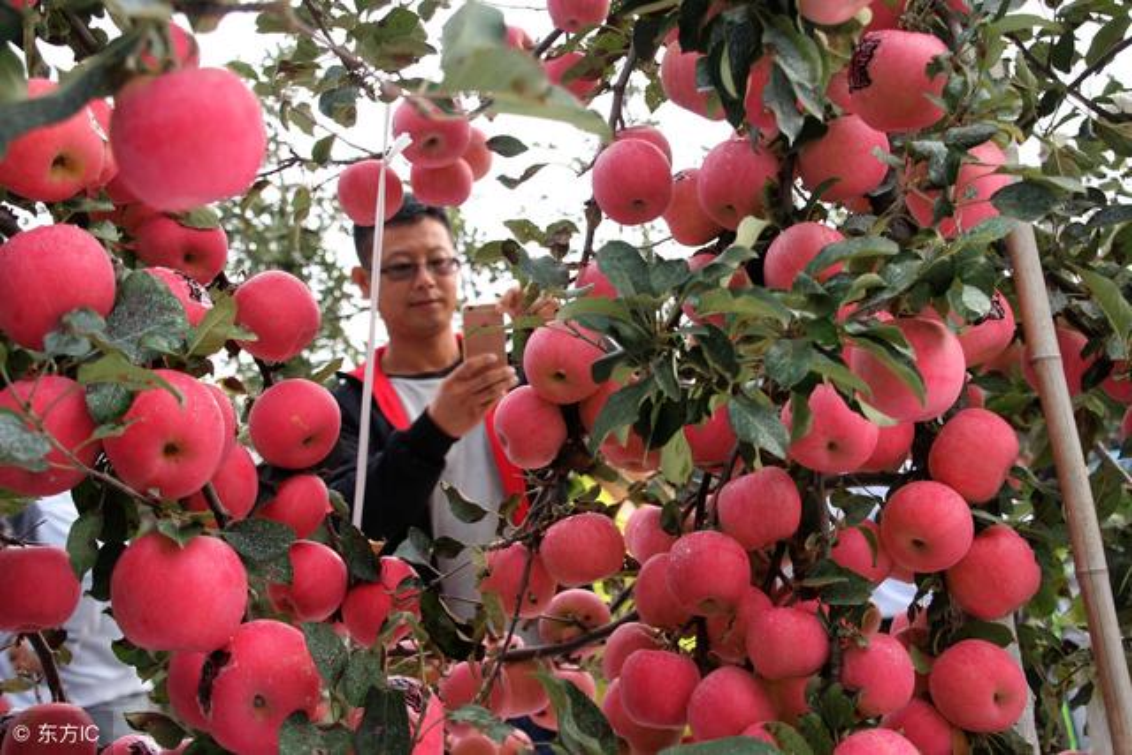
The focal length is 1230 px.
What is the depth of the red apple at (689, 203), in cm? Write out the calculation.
Edge pixels: (674, 175), (706, 244)
True size: about 6.8 cm
Size in the image = sqrt((706 - 674)^2 + (244 - 175)^2) = 76 px
Depth = focal length * true size / size in the image = 1230 * 6.8 / 76 = 110.1 cm
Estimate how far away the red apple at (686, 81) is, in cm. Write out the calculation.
Edge pixels: (675, 41), (708, 119)
True size: about 7.1 cm
Size in the image = sqrt((708 - 675)^2 + (119 - 41)^2) = 85 px
Depth = focal length * true size / size in the image = 1230 * 7.1 / 85 = 102.7 cm
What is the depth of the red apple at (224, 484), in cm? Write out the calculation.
Edge pixels: (246, 446), (192, 510)
True size: about 6.3 cm
Size in the image = sqrt((246 - 192)^2 + (510 - 446)^2) = 84 px
Depth = focal length * true size / size in the image = 1230 * 6.3 / 84 = 92.2 cm
